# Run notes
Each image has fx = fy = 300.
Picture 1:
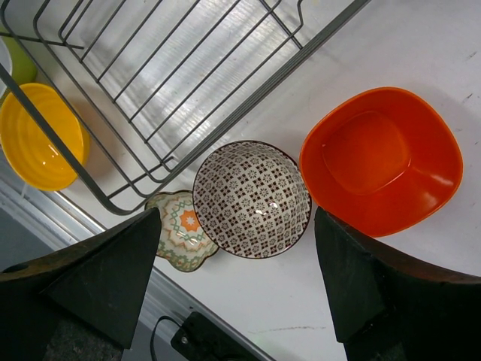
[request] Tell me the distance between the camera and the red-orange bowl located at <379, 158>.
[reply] 0.296 meters.
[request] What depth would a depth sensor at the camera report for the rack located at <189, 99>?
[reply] 0.333 meters.
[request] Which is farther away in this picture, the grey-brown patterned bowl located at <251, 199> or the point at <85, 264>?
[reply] The grey-brown patterned bowl located at <251, 199>.
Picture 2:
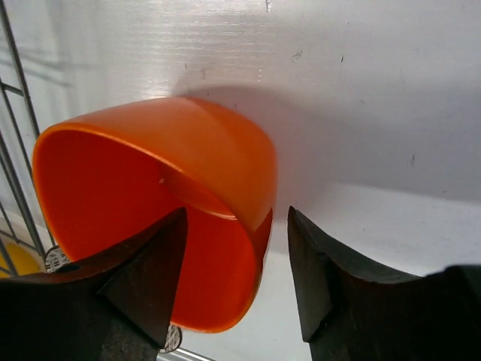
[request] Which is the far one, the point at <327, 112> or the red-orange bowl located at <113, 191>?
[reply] The red-orange bowl located at <113, 191>.
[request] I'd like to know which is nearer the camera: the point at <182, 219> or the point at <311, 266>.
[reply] The point at <311, 266>.
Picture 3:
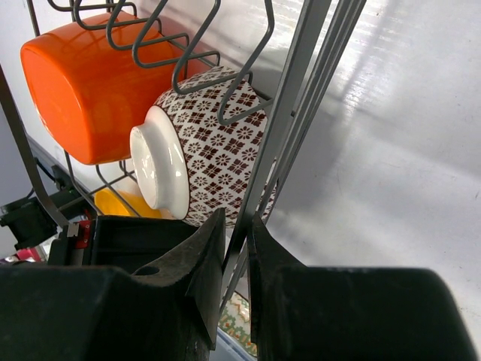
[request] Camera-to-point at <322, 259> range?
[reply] 0.251 meters.
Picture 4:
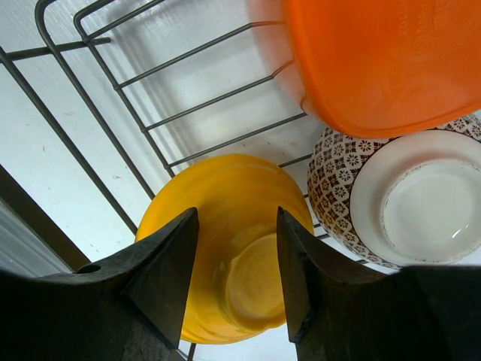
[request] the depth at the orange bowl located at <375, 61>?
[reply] 0.096 meters.
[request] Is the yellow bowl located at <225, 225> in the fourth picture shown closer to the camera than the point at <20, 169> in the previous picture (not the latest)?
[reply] Yes.
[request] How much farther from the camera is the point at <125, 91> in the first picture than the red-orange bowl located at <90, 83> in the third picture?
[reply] 0.169 meters.
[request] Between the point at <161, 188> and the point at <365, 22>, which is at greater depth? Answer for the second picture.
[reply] The point at <161, 188>.
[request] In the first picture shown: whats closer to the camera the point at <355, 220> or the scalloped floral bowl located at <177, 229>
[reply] The point at <355, 220>.
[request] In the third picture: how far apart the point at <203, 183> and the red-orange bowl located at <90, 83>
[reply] 0.100 meters.
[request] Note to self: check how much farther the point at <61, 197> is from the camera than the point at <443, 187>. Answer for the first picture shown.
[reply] 0.188 meters.
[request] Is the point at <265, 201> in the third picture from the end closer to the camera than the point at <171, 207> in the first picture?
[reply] Yes.
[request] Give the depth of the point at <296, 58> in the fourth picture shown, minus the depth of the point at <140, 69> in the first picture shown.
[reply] -0.237 meters.
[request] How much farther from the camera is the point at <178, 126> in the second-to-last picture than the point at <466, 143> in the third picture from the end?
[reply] 0.030 meters.
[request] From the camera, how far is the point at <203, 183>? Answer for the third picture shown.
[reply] 0.161 meters.
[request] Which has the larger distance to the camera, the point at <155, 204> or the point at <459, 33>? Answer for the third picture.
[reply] The point at <155, 204>.
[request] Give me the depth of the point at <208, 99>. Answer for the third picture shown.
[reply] 0.162 meters.
